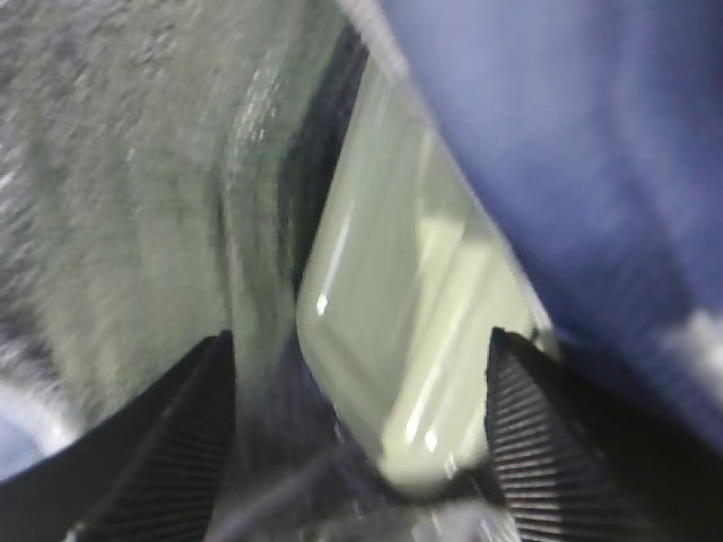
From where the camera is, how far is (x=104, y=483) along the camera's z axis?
0.220ft

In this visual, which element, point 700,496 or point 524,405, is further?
point 524,405

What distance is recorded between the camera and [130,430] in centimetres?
8.0

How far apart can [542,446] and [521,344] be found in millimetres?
22

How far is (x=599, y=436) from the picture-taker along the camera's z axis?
0.257 feet

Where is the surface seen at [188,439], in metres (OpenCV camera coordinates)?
(-0.029, 0.031, 0.091)

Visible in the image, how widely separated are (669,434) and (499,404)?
0.113 ft

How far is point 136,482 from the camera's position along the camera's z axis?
0.070m

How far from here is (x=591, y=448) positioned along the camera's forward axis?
0.075 metres

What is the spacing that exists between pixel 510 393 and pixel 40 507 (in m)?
0.076

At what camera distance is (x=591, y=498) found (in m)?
0.072

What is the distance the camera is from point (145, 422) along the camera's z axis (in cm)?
8.2

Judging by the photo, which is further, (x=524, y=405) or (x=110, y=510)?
(x=524, y=405)

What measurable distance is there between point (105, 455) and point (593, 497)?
0.064 metres

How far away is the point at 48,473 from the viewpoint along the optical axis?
0.228ft

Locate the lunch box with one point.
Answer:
[407,328]

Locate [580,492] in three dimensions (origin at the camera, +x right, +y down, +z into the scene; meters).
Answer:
(0.029, 0.033, 0.076)
